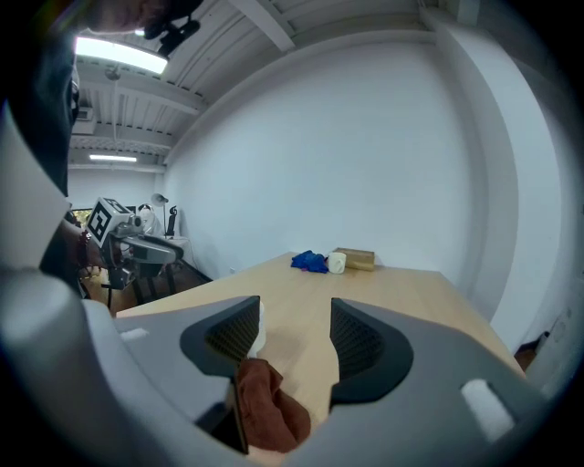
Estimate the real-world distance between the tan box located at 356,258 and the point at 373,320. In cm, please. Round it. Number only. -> 71
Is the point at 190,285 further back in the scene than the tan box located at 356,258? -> Yes.
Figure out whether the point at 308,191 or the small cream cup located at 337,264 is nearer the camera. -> small cream cup located at 337,264
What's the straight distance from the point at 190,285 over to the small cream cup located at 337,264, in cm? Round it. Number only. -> 222
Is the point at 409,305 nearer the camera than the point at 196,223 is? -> Yes.
